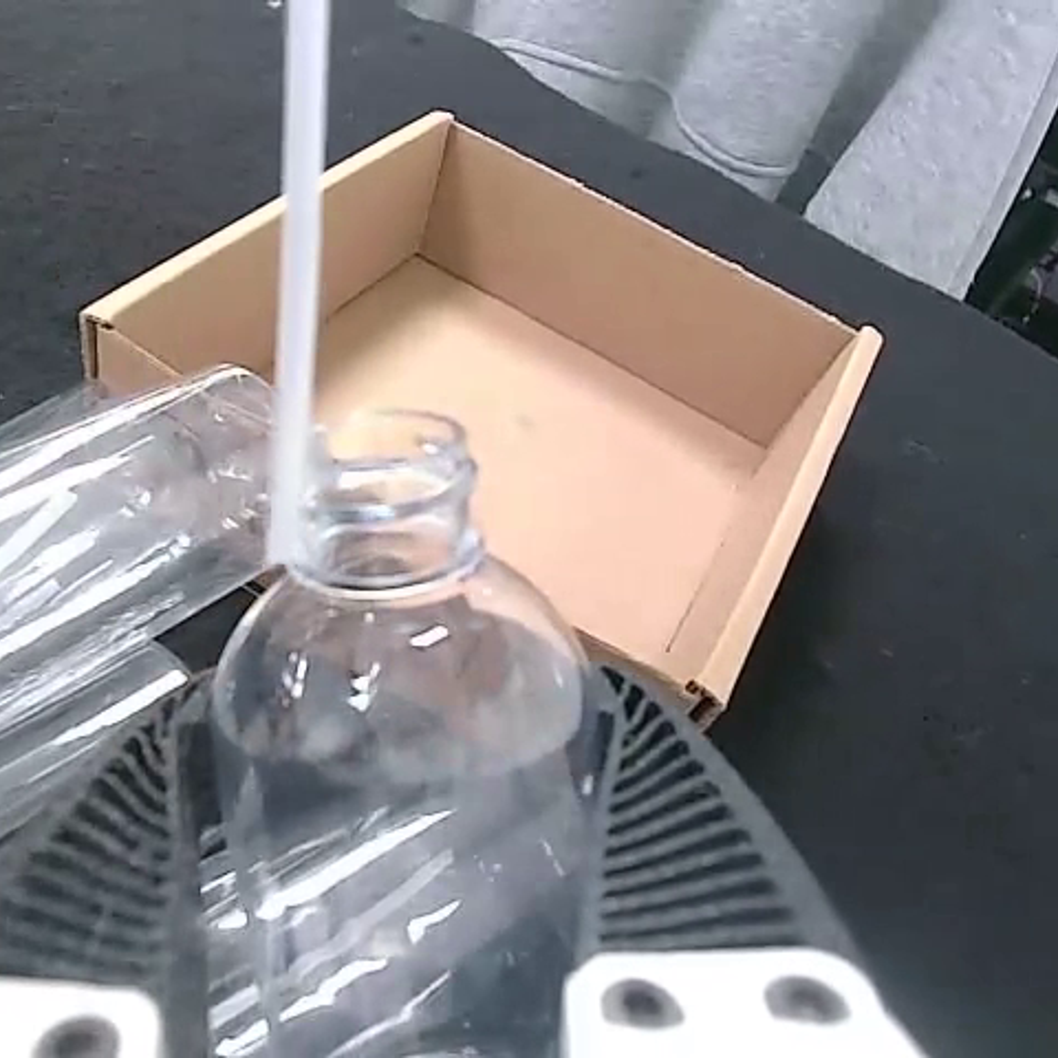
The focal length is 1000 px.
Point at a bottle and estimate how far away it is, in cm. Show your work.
Location: (397, 710)
Endpoints: (214, 735), (591, 735)
Apparent span = 591 − 214 = 377 px
True span ≈ 4.2 cm
Depth = focal length × true span / apparent span = 1000 × 4.2 / 377 = 11.1 cm
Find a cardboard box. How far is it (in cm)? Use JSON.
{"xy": [653, 402], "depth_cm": 34.6}
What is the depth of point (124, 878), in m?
0.095
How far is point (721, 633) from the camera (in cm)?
21.1
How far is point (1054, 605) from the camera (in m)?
0.321
